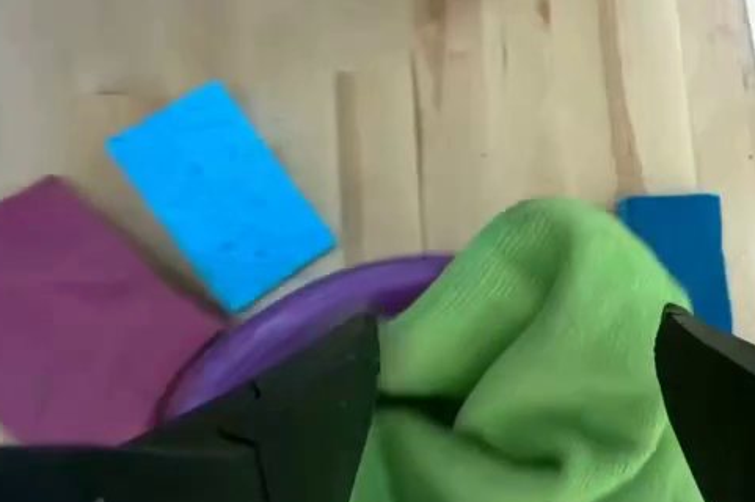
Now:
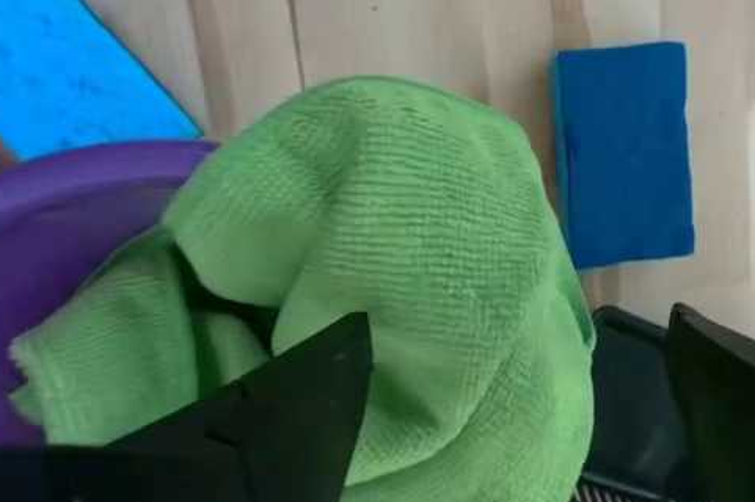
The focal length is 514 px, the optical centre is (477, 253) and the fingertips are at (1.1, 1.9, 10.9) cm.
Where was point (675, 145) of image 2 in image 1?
[717, 274]
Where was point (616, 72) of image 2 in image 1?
[671, 214]
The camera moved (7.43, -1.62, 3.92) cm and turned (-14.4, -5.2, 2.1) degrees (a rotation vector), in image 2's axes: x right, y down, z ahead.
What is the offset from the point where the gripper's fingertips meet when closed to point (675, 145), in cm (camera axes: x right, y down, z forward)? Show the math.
In image 1: (717, 274)
Lens distortion: small
Corrected for the turn = (717, 274) rotated by (14.4, 5.2, -2.1) degrees = (782, 130)
Disparity in x = 782 - 675 = 107 px
Pixels from centre = 782 - 477 = 305 px
Depth = (focal length × move right - pixels from centre × move ahead) / disparity = (514 × 7.43 - 305 × 3.92) / 107 = (3819.02 - 1195.6) / 107 = 2623.42 / 107 = 24.5 cm
Right of the camera = (x - centre x) × depth / focal length = (675 - 477) × 24.5 / 514 = 9.4 cm
Down from the camera = (y - centre y) × depth / focal length = (145 - 253) × 24.5 / 514 = -5.1 cm
Offset = (right, down, depth) - fingertips = (9.4, -5.1, 24.5) - (1.1, 1.9, 10.9) = (8.3, -7.0, 13.6) cm
Between the fingers? no
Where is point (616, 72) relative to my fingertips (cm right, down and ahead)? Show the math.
In image 1: (671, 214)
Lens distortion: small
Corrected for the turn = (671, 214) rotated by (14.4, 5.2, -2.1) degrees = (735, 65)
Disparity in x = 735 - 616 = 119 px
Pixels from centre = 735 - 477 = 258 px
Depth = (focal length × move right - pixels from centre × move ahead) / disparity = (514 × 7.43 - 258 × 3.92) / 119 = (3819.02 - 1011.36) / 119 = 2807.66 / 119 = 23.6 cm
Right of the camera = (x - centre x) × depth / focal length = (616 - 477) × 23.6 / 514 = 6.4 cm
Down from the camera = (y - centre y) × depth / focal length = (72 - 253) × 23.6 / 514 = -8.3 cm
Offset = (right, down, depth) - fingertips = (6.4, -8.3, 23.6) - (1.1, 1.9, 10.9) = (5.3, -10.2, 12.7) cm
Between the fingers? no
